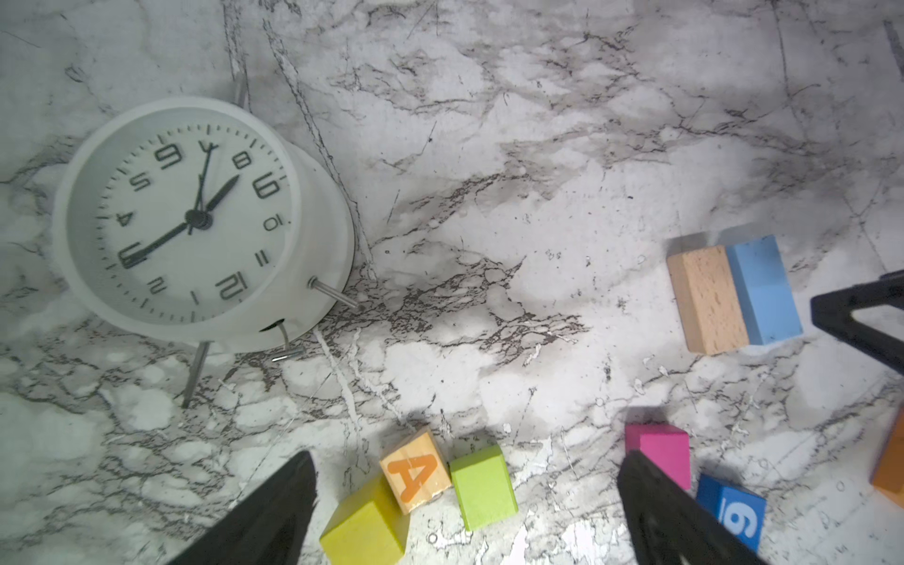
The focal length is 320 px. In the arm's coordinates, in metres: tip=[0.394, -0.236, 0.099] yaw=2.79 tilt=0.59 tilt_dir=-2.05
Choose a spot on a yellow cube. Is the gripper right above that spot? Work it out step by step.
Yellow cube: at (365, 534)
Where the gripper would land: (448, 401)
Gap right in the picture ≈ -0.041 m
Gap up in the picture ≈ -0.051 m
Picture right, in the arm's axes = (cos(yaw), sin(yaw)) = (cos(2.79), sin(2.79)) = (-0.939, 0.344)
Picture up, in the arm's axes = (-sin(yaw), cos(yaw)) = (-0.344, -0.939)
Move = gap right * picture right + gap up * picture up = -0.041 * (-0.939, 0.344) + (-0.051) * (-0.344, -0.939) = (0.056, 0.034) m
Target = tip + move = (0.394, -0.236) + (0.056, 0.034) = (0.450, -0.202) m
Distance to move = sqrt(0.056^2 + 0.034^2) = 0.066 m
Lined up (within 0.02 m)? 0.066 >= 0.02, so no
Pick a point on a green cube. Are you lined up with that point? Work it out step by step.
Green cube: at (481, 481)
Where the gripper would land: (448, 401)
Gap right in the picture ≈ 0.018 m
Gap up in the picture ≈ -0.036 m
Picture right, in the arm's axes = (cos(yaw), sin(yaw)) = (cos(2.79), sin(2.79)) = (-0.939, 0.344)
Picture up, in the arm's axes = (-sin(yaw), cos(yaw)) = (-0.344, -0.939)
Move = gap right * picture right + gap up * picture up = 0.018 * (-0.939, 0.344) + (-0.036) * (-0.344, -0.939) = (-0.005, 0.040) m
Target = tip + move = (0.394, -0.236) + (-0.005, 0.040) = (0.389, -0.196) m
Distance to move = sqrt((-0.005)^2 + 0.040^2) = 0.040 m
Lined up (within 0.02 m)? 0.040 >= 0.02, so no
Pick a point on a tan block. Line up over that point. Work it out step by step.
Tan block: at (698, 269)
Where the gripper would land: (448, 401)
Gap right in the picture ≈ 0.150 m
Gap up in the picture ≈ 0.073 m
Picture right, in the arm's axes = (cos(yaw), sin(yaw)) = (cos(2.79), sin(2.79)) = (-0.939, 0.344)
Picture up, in the arm's axes = (-sin(yaw), cos(yaw)) = (-0.344, -0.939)
Move = gap right * picture right + gap up * picture up = 0.150 * (-0.939, 0.344) + 0.073 * (-0.344, -0.939) = (-0.166, -0.017) m
Target = tip + move = (0.394, -0.236) + (-0.166, -0.017) = (0.228, -0.253) m
Distance to move = sqrt((-0.166)^2 + (-0.017)^2) = 0.167 m
Lined up to begin with (within 0.02 m)? 0.167 >= 0.02, so no
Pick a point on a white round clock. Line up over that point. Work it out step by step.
White round clock: at (202, 220)
Where the gripper would land: (448, 401)
Gap right in the picture ≈ -0.112 m
Gap up in the picture ≈ 0.086 m
Picture right, in the arm's axes = (cos(yaw), sin(yaw)) = (cos(2.79), sin(2.79)) = (-0.939, 0.344)
Picture up, in the arm's axes = (-sin(yaw), cos(yaw)) = (-0.344, -0.939)
Move = gap right * picture right + gap up * picture up = -0.112 * (-0.939, 0.344) + 0.086 * (-0.344, -0.939) = (0.076, -0.119) m
Target = tip + move = (0.394, -0.236) + (0.076, -0.119) = (0.470, -0.355) m
Distance to move = sqrt(0.076^2 + (-0.119)^2) = 0.141 m
Lined up to begin with (within 0.02 m)? 0.141 >= 0.02, so no
